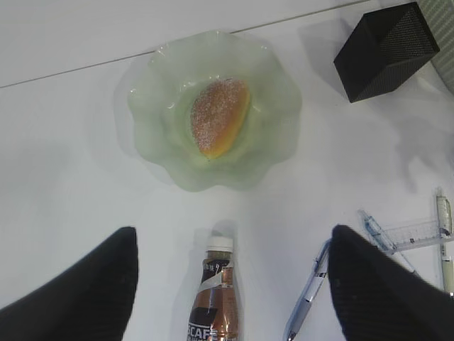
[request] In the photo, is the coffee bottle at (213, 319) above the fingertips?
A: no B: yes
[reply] A
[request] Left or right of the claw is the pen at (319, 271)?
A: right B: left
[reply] A
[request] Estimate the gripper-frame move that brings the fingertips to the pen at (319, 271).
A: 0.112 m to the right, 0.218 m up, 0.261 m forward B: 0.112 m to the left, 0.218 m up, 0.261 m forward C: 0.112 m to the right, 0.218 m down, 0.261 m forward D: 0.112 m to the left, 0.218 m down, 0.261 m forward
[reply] C
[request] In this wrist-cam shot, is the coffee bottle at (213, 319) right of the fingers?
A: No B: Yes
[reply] A
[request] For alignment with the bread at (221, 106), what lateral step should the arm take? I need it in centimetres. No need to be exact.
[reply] 1 centimeter to the left
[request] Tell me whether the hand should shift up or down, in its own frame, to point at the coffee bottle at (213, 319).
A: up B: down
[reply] B
